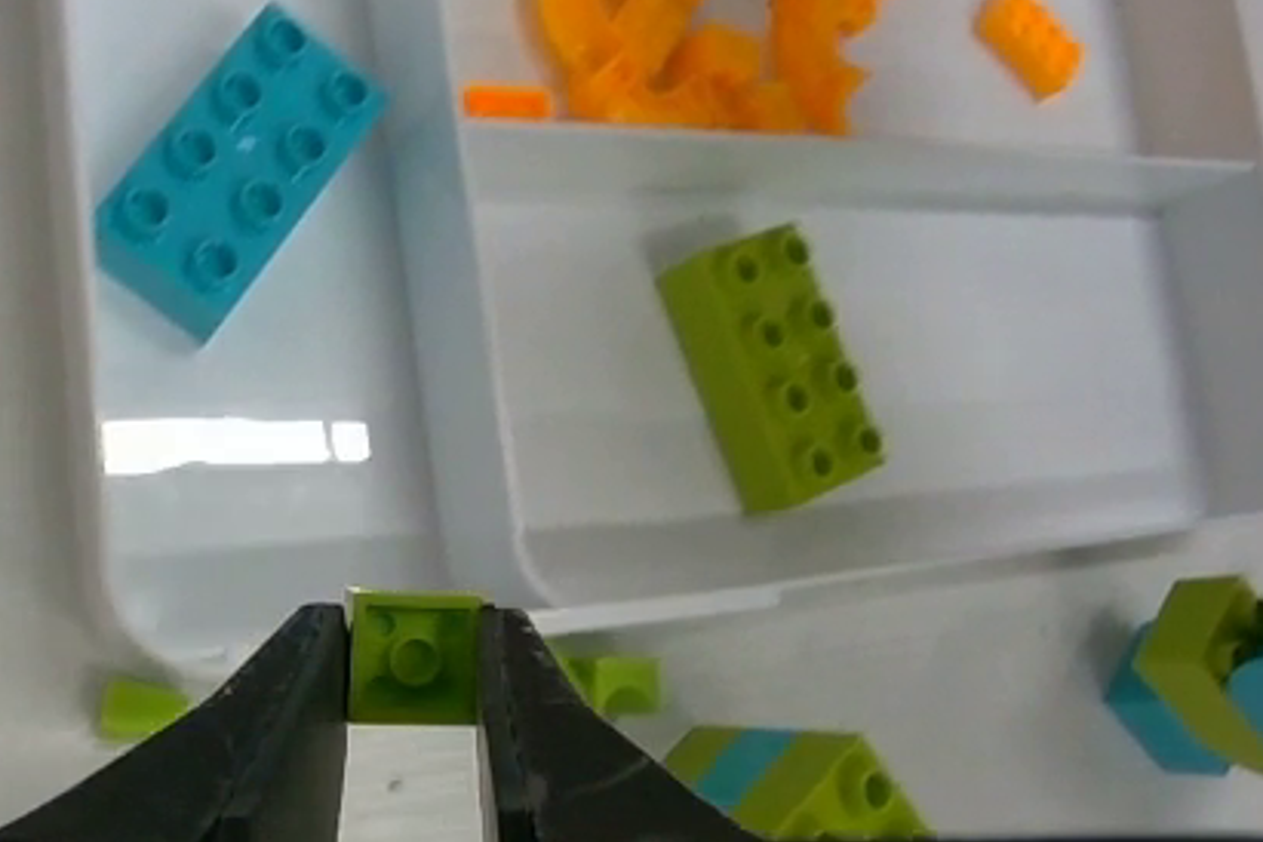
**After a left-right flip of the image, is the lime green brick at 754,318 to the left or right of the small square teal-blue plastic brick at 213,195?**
left

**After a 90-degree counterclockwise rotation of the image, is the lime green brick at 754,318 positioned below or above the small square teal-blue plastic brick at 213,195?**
above

